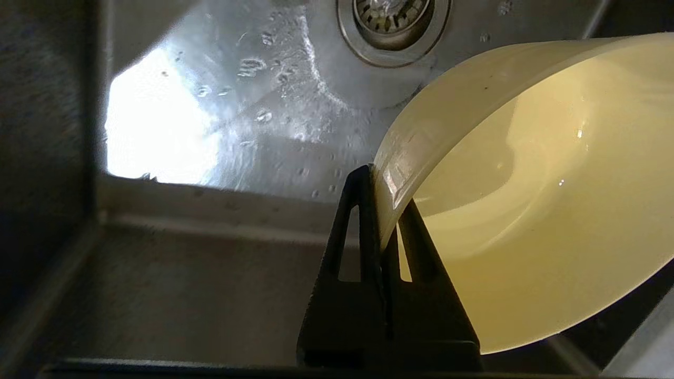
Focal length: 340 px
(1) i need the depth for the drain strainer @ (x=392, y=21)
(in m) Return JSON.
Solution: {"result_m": 0.346}
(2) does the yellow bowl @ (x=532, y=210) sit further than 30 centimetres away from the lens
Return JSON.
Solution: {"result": false}
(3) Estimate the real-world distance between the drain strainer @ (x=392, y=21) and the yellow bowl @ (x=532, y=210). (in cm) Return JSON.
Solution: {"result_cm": 25.6}
